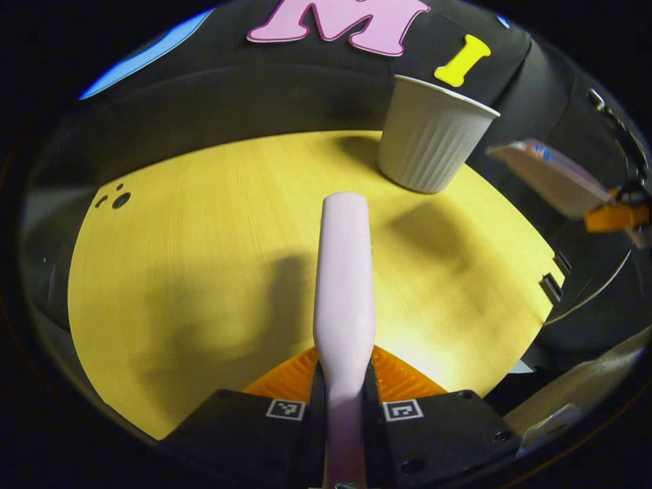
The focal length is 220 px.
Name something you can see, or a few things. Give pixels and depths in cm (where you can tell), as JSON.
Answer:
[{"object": "dustpan", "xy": [549, 177]}, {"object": "bare table", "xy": [193, 238], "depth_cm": 28.2}, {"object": "bin", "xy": [430, 136], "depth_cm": 28.0}, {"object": "small broom", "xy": [346, 271], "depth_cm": 12.1}]

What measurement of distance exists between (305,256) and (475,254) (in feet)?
0.973

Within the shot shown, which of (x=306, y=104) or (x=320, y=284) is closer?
(x=320, y=284)

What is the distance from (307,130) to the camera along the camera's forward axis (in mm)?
489

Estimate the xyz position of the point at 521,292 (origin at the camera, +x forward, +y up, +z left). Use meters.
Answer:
(0.281, -0.103, -0.372)

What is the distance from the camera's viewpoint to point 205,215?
309 mm

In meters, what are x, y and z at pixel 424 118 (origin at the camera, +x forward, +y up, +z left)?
(0.258, 0.224, -0.146)

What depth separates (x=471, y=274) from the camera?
0.296m

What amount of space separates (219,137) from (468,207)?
0.593 metres

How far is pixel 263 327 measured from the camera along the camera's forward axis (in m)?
0.225

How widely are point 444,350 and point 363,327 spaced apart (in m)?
0.207

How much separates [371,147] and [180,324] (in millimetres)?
571

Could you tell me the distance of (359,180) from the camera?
1.320 feet

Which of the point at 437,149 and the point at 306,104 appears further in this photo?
the point at 306,104

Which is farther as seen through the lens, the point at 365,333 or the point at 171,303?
the point at 171,303

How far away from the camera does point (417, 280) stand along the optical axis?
281 millimetres

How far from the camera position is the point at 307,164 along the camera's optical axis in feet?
1.367

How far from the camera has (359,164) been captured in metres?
0.437
